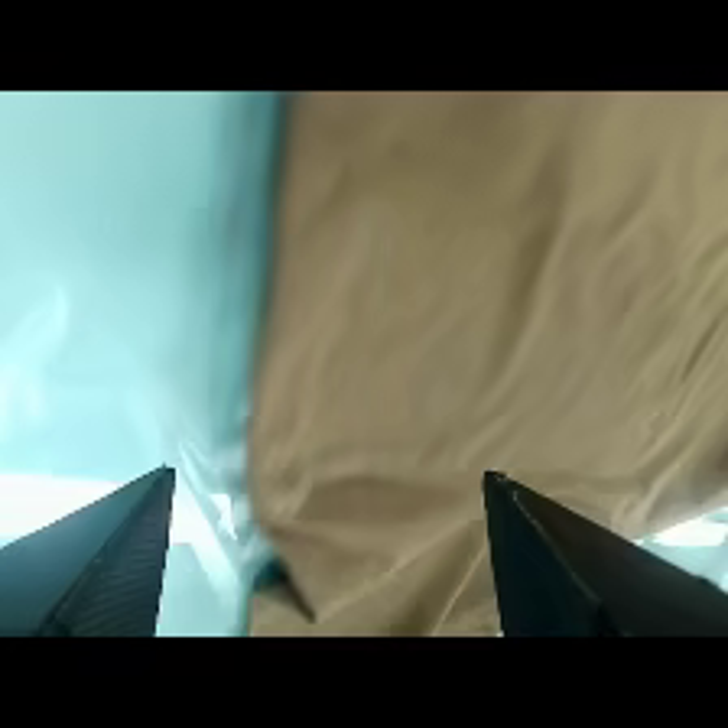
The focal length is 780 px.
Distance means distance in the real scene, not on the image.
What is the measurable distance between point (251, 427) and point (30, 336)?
0.277 feet

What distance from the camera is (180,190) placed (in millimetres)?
210

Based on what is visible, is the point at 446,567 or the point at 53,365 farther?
the point at 446,567

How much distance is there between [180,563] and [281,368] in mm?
80

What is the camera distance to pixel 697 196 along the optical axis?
385mm

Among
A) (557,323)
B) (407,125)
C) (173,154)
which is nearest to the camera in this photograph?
(173,154)

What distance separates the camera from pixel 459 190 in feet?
0.917

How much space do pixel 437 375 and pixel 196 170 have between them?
0.144 metres

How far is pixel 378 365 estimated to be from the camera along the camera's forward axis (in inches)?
11.50

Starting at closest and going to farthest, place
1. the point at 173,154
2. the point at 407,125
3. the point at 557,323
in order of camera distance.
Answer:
the point at 173,154 → the point at 407,125 → the point at 557,323

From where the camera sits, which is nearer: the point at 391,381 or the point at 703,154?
the point at 391,381

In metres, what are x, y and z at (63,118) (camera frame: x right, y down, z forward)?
(-0.064, -0.060, 0.182)

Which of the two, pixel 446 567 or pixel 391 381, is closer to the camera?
pixel 391 381

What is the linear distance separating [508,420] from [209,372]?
17.5cm

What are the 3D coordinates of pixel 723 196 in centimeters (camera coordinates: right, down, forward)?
(19.7, -9.3, 40.1)

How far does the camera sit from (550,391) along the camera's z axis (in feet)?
1.250

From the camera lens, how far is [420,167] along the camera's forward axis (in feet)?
0.864

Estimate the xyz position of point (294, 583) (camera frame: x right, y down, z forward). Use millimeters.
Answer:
(-19, 85, 322)

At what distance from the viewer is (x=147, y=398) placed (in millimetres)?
234

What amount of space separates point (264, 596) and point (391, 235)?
153 mm

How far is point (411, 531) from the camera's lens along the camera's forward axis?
0.357 meters

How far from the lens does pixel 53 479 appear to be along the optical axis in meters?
0.228

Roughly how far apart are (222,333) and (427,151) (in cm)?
9.3
